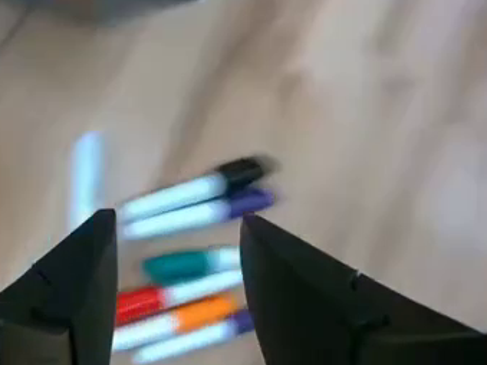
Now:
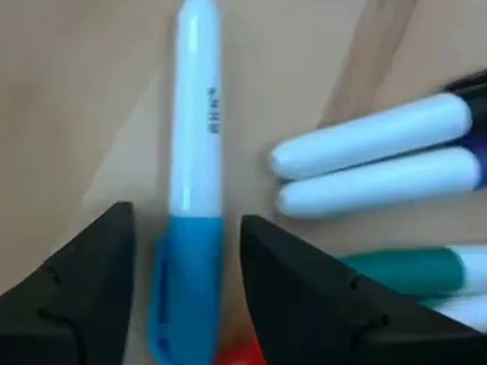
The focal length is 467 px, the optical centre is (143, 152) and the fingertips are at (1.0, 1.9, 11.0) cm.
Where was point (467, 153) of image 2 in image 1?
[224, 202]
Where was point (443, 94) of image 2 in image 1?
[212, 174]
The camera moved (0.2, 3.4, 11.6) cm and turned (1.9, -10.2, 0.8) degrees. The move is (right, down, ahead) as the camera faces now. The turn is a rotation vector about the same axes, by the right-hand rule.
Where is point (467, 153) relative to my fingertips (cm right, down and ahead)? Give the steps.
In image 1: (224, 202)
Lens distortion: small
Without the rotation = (224, 202) rotated by (-1.9, 10.2, -0.8) degrees = (315, 219)
Disparity in x = 315 - 467 = -152 px
Pixels from centre = 315 - 143 = 172 px
Depth = (focal length * move right - pixels from centre * move ahead) / disparity = (467 * 0.2 - 172 * 11.6) / (-152) = (93.4 - 1995.2) / (-152) = -1901.8 / (-152) = 12.5 cm
Right of the camera ≈ 8.8 cm
Down from the camera ≈ 0.0 cm
Offset = (right, down, depth) - fingertips = (8.8, 0.0, 12.5) - (1.0, 1.9, 11.0) = (7.8, -1.9, 1.5) cm
Between the fingers? no
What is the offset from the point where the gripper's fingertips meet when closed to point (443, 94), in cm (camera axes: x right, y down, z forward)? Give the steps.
In image 1: (212, 174)
Lens distortion: small
Without the rotation = (212, 174) rotated by (-1.9, 10.2, -0.8) degrees = (301, 189)
Disparity in x = 301 - 443 = -142 px
Pixels from centre = 301 - 143 = 158 px
Depth = (focal length * move right - pixels from centre * move ahead) / disparity = (467 * 0.2 - 158 * 11.6) / (-142) = (93.4 - 1832.8) / (-142) = -1739.4 / (-142) = 12.2 cm
Right of the camera = (x - centre x) * depth / focal length = (443 - 143) * 12.2 / 467 = 7.8 cm
Down from the camera = (y - centre y) * depth / focal length = (94 - 152) * 12.2 / 467 = -1.5 cm
Offset = (right, down, depth) - fingertips = (7.8, -1.5, 12.2) - (1.0, 1.9, 11.0) = (6.8, -3.4, 1.2) cm
Between the fingers? no
